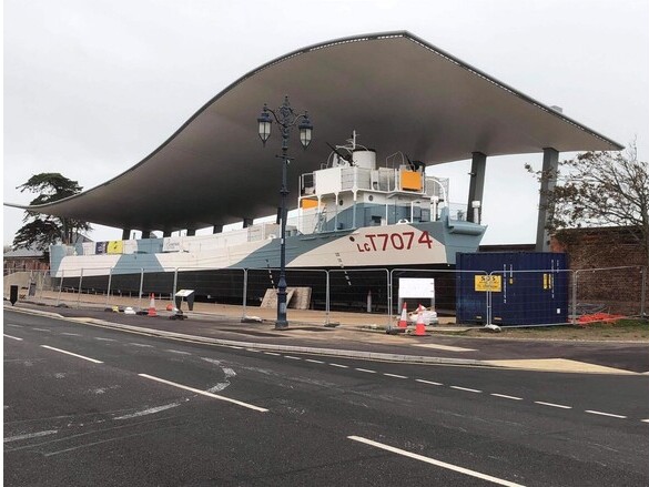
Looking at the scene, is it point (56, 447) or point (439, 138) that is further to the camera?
point (439, 138)

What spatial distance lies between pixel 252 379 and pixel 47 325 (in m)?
14.0

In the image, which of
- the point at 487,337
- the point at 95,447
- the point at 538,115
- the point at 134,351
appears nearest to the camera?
the point at 95,447

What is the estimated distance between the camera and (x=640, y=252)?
27.6 metres

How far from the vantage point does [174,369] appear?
10.8 m

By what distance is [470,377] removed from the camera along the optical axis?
10.9 metres

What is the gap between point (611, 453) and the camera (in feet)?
19.5

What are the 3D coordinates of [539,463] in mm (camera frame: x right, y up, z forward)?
(2049, -2091, 5504)

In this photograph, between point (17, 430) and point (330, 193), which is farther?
point (330, 193)

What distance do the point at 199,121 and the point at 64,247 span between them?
95.9 ft

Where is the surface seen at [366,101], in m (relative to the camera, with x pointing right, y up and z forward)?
(2.56, 8.63, 35.20)

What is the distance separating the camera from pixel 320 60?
31142 millimetres

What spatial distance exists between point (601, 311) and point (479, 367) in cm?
1668

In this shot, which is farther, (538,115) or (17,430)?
(538,115)

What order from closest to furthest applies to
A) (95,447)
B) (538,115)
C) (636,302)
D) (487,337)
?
1. (95,447)
2. (487,337)
3. (636,302)
4. (538,115)

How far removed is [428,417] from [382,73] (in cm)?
2676

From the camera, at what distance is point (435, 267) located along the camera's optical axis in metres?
27.4

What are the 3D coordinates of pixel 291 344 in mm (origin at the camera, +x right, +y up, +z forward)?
(-889, -2698, 15498)

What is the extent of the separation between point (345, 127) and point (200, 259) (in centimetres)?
1451

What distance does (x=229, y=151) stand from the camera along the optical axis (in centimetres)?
4651

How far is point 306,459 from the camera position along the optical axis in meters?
5.46

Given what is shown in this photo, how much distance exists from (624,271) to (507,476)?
25605 mm

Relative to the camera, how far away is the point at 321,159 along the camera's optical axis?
48.8 metres
